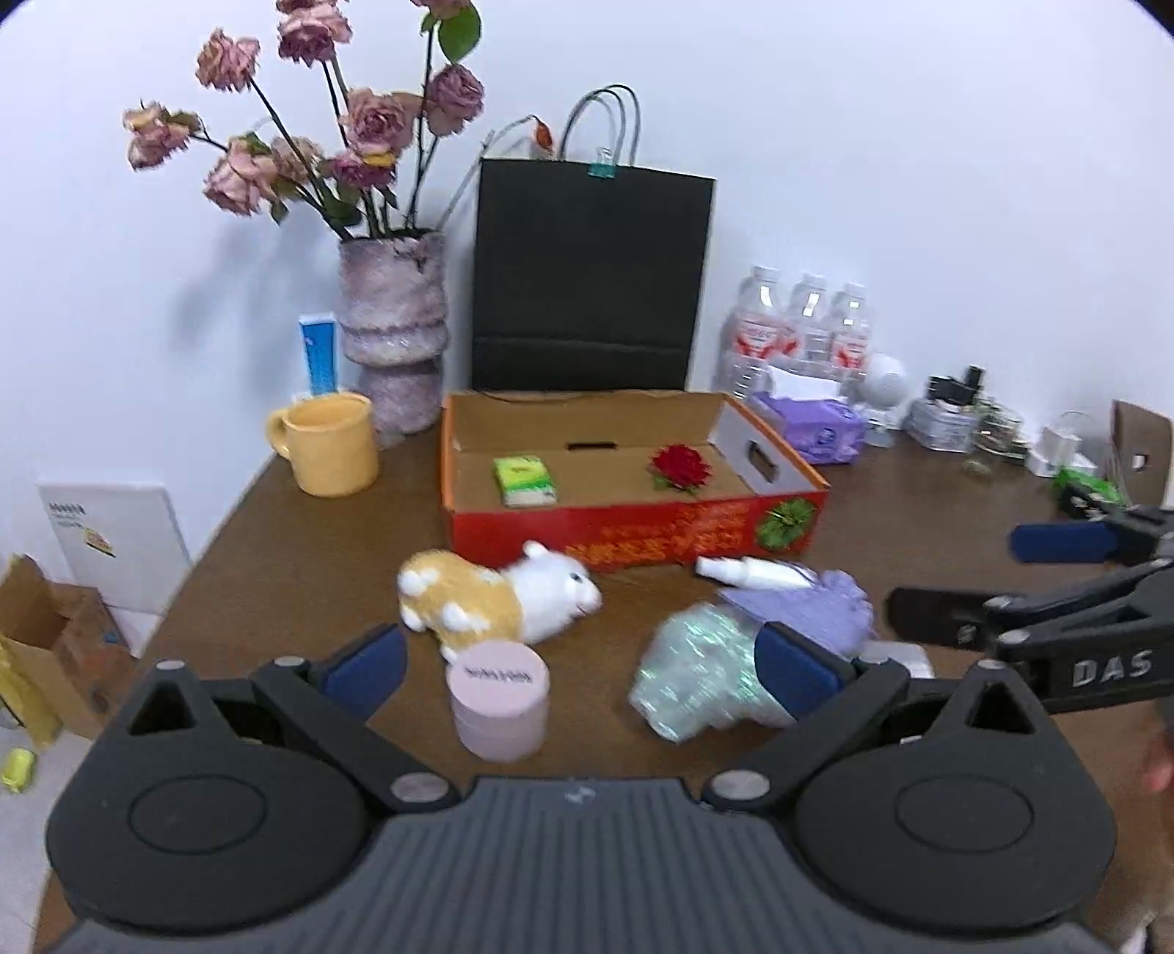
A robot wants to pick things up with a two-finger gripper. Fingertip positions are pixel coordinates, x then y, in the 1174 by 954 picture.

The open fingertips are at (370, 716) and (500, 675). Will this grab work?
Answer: No

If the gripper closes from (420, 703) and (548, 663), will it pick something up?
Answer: Yes

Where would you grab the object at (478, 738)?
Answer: [[436, 709], [563, 704]]

